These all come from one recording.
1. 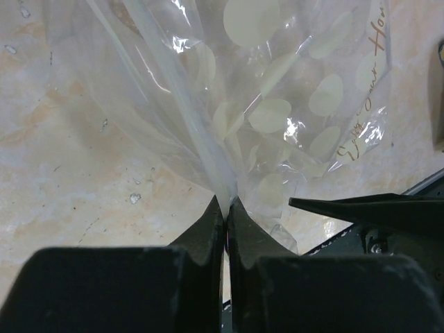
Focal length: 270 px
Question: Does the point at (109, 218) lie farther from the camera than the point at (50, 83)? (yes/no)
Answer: Yes

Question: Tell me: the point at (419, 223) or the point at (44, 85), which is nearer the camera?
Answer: The point at (419, 223)

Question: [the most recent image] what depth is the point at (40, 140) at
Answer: Approximately 7.4in

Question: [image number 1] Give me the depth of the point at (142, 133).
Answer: Approximately 8.4in

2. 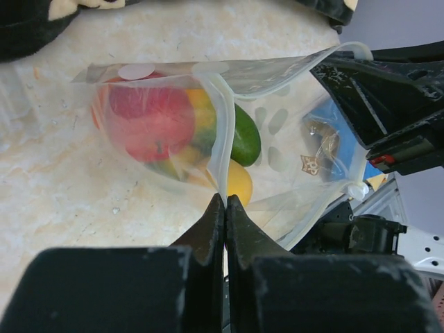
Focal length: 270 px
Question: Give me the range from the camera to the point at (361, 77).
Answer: Approximately 6.9in

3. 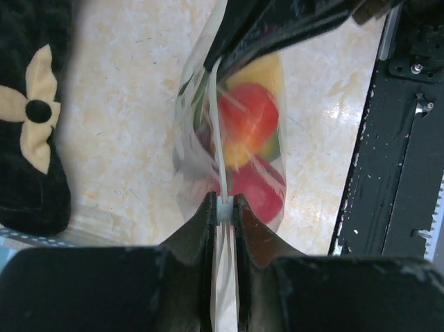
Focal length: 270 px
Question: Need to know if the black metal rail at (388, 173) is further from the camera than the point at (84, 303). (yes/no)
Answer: Yes

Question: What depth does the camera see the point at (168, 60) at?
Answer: Approximately 15.5in

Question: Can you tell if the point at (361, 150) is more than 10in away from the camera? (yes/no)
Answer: Yes

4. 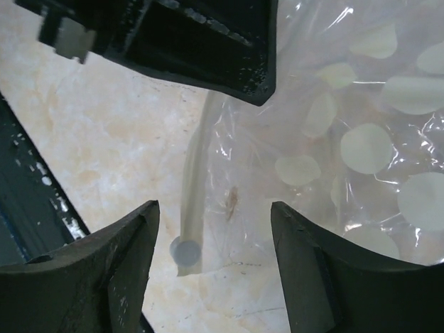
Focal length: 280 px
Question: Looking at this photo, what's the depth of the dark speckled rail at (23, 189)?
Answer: Approximately 11.1in

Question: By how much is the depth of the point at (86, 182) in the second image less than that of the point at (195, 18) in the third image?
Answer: 2.3in

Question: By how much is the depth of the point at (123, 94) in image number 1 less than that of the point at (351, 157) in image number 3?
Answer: 6.8in

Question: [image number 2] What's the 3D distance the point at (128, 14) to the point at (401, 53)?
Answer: Approximately 13.8in

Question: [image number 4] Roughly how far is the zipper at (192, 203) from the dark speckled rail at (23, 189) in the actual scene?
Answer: Approximately 7.2in

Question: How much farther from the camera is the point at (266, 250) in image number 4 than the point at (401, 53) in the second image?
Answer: 2.0in

